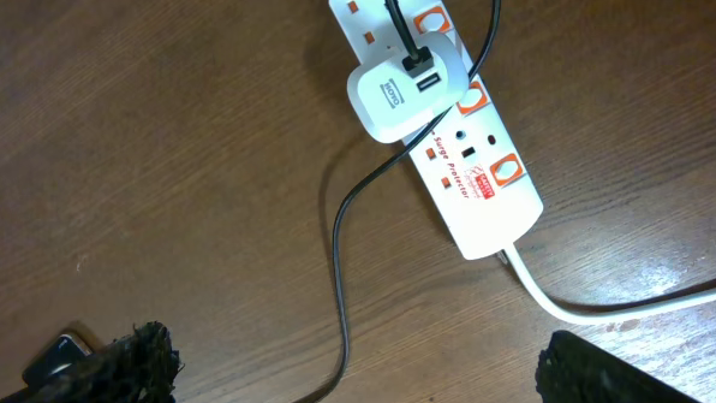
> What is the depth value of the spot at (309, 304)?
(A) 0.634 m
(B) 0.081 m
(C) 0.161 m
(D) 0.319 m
(D)
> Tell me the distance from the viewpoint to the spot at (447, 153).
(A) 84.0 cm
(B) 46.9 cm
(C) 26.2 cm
(C)
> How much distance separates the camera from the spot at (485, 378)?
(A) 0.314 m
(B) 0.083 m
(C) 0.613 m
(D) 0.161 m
(A)
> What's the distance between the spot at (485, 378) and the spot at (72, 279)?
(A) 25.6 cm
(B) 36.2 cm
(B)
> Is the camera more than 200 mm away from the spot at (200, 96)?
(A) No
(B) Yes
(B)
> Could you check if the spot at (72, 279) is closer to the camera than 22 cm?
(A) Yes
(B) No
(B)
